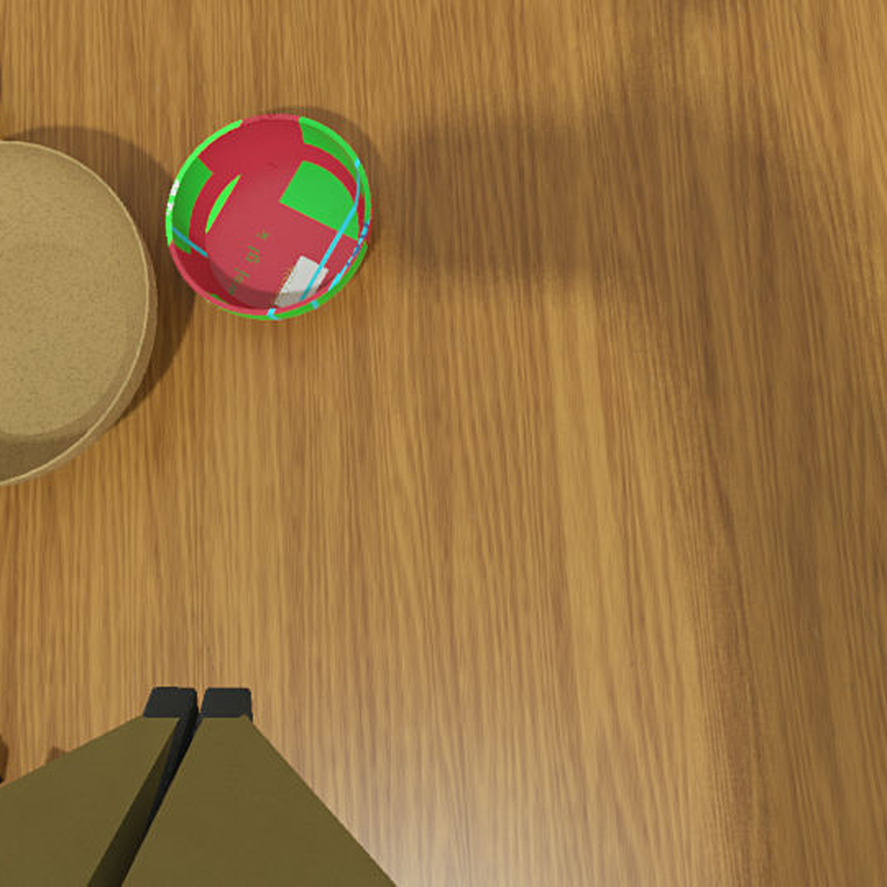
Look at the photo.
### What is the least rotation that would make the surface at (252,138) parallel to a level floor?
Approximately 77°

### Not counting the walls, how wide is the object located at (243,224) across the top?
Approximately 8.0 centimetres

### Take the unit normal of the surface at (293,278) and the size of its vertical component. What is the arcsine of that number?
Approximately 90°

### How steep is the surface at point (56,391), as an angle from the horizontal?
Approximately 0°

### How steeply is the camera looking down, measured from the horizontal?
Approximately 80°

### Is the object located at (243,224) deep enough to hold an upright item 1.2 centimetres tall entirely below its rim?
Yes

